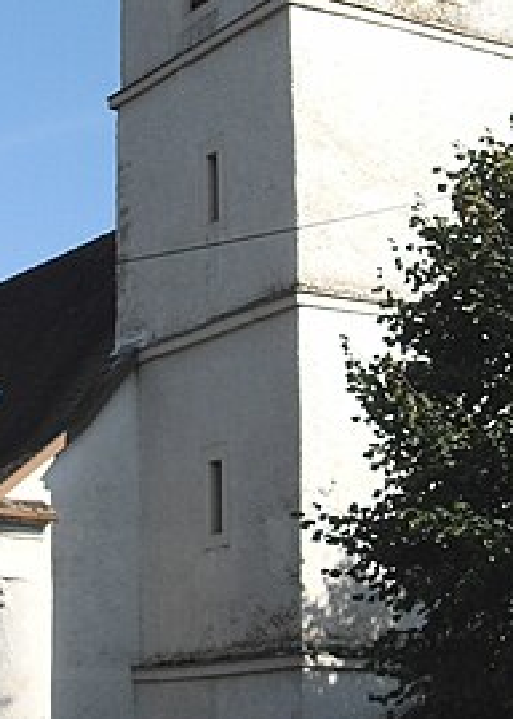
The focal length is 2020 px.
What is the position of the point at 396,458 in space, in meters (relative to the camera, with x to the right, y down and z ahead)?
(1.18, 0.83, 17.28)

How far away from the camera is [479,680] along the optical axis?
16697 mm

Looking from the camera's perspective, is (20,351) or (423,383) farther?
(20,351)

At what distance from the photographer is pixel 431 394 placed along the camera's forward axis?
686 inches

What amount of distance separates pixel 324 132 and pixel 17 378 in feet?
23.8

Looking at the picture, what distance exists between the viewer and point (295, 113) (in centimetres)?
2255

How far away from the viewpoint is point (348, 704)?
21.3 m

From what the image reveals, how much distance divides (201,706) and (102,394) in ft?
13.2

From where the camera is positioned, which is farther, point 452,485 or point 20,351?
point 20,351

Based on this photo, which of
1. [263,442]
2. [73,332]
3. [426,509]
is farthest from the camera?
[73,332]

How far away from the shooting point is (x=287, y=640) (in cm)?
2141

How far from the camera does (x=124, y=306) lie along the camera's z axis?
2553 centimetres

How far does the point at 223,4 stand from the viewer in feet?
79.2

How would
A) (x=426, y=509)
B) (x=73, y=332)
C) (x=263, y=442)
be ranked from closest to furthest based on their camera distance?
(x=426, y=509) → (x=263, y=442) → (x=73, y=332)

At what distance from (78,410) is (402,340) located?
7.40 metres

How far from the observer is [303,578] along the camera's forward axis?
70.2 feet

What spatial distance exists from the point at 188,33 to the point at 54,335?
5416 mm

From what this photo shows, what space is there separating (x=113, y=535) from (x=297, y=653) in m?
3.94

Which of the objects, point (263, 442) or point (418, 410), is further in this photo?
point (263, 442)

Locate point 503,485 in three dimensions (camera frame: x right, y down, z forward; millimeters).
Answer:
(1990, 1004, 16543)

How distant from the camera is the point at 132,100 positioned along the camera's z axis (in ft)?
84.9

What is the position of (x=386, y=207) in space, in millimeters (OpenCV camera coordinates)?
(1471, -1728, 22947)

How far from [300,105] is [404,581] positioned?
22.9 ft
